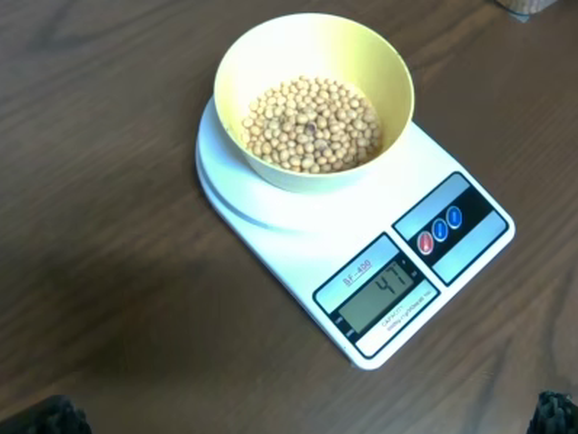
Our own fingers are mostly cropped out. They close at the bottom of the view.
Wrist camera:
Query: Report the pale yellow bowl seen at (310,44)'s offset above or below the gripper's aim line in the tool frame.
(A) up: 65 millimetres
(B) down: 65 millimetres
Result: A
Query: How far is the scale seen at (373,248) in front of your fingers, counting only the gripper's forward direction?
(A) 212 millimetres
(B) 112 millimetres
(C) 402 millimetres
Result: A
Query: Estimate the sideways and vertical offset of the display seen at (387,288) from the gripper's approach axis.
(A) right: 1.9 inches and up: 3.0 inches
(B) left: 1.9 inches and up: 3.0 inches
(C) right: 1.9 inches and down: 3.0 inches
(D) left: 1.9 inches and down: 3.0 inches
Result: C
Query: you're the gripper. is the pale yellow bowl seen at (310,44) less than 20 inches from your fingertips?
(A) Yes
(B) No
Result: A
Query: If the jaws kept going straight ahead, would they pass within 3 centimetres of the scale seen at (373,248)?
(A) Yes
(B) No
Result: B
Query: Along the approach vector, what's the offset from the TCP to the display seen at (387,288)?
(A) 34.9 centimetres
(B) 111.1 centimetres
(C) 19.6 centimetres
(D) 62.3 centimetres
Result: C
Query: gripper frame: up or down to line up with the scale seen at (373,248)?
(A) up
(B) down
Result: B
